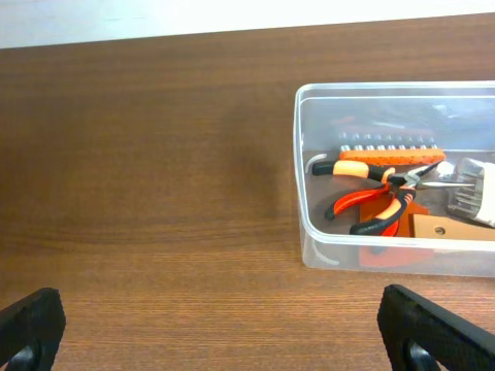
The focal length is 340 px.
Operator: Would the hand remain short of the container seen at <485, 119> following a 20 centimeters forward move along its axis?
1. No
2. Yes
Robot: 2.
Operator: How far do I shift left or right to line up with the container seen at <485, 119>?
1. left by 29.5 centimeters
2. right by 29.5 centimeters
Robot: 2.
